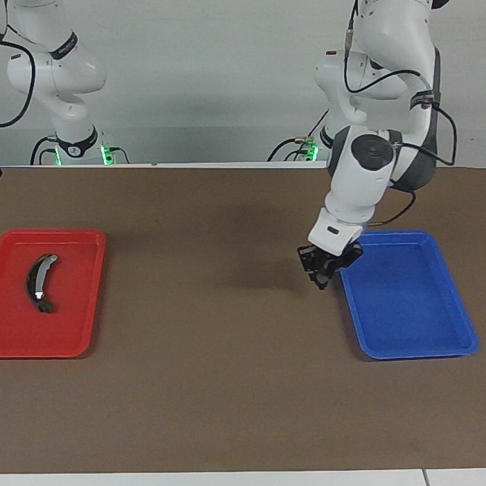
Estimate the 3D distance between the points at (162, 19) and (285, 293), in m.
1.095
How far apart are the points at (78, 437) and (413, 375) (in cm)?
69.3
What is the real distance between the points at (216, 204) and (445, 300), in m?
0.612
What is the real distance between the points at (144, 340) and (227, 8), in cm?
119.7
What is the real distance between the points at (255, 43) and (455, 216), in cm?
94.6
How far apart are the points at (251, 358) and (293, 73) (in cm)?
124.6
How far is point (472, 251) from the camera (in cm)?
109.3
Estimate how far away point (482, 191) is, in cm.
122.1
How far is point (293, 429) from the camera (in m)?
0.832
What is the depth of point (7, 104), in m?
1.756
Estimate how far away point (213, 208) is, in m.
1.158
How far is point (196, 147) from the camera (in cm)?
198.9
